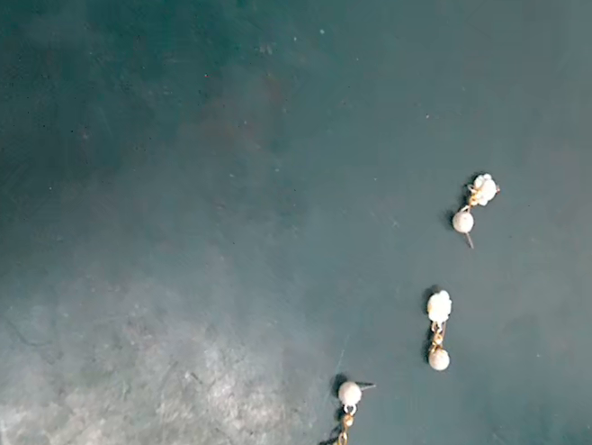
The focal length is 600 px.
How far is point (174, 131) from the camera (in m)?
0.17
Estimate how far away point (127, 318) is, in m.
0.17
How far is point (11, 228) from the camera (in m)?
0.15
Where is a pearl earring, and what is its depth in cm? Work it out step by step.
Position in the image: (438, 306)
Edges: (439, 291), (439, 370)
Size in the image = 370 − 291 = 79 px
Physical size ≈ 2.9 cm
Distance from the camera = focal length × physical size / size in the image = 600 × 2.9 / 79 = 22.0 cm
